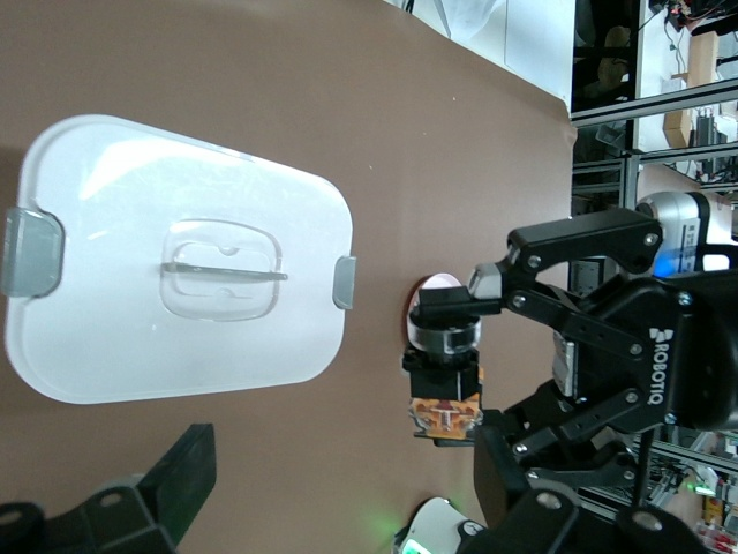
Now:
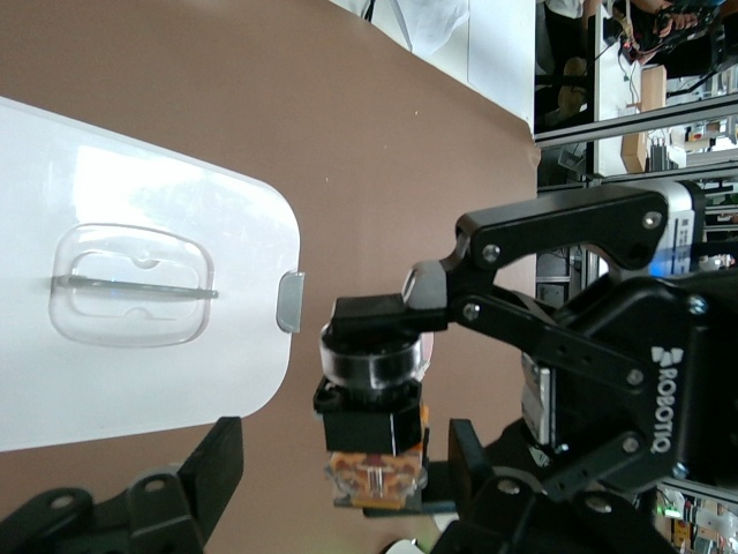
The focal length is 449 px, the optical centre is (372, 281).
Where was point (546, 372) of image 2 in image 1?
[571, 344]
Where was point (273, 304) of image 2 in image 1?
[330, 284]
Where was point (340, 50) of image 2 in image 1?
[383, 42]
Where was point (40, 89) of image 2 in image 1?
[132, 98]
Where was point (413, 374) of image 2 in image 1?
[474, 345]
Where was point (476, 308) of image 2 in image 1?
[522, 299]
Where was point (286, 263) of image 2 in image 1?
[340, 248]
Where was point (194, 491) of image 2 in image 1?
on the gripper
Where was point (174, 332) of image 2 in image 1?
[252, 309]
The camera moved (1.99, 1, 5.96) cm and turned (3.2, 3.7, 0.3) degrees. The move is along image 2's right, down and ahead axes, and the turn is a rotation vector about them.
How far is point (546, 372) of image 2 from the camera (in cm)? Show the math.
In image 1: (571, 344)
Lens distortion: small
With the camera's turn undone = (571, 344) rotated by (-3.2, -3.7, -0.3) degrees = (539, 367)
Parallax in x = 539 − 546 = -7 px, too small to triangulate
Depth ≈ 14.8 cm
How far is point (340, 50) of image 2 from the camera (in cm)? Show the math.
In image 1: (383, 42)
Lens distortion: small
With the camera's turn undone = (383, 42) rotated by (-3.2, -3.7, -0.3) degrees = (353, 73)
Parallax in y = 73 − 50 = 23 px
Pixels from centre = 73 − 281 = -208 px
Depth = (focal length × move down − pixels from centre × move ahead) ÷ parallax = (449 × 1 − (-208) × 5.96) ÷ 23 = (449 − (-1239.68)) ÷ 23 = 1688.68 ÷ 23 = 73.4 cm
